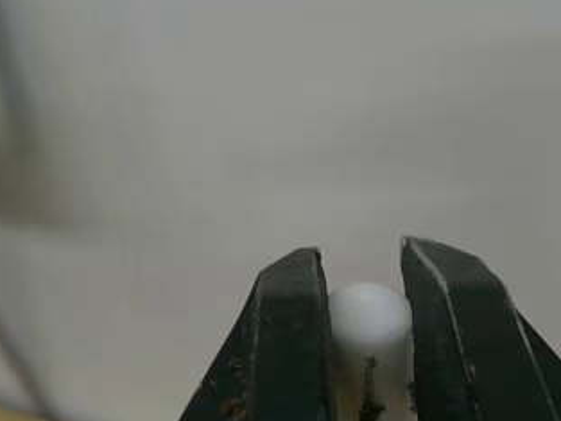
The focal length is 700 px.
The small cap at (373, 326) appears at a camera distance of 0.085 m.
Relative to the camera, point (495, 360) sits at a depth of 0.069 m.
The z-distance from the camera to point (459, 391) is 0.068 m.
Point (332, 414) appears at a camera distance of 0.066 m.
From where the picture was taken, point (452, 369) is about 0.071 m away.
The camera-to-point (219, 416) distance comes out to 0.068 m.
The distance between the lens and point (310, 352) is 0.073 m.
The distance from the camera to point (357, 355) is 0.085 m.
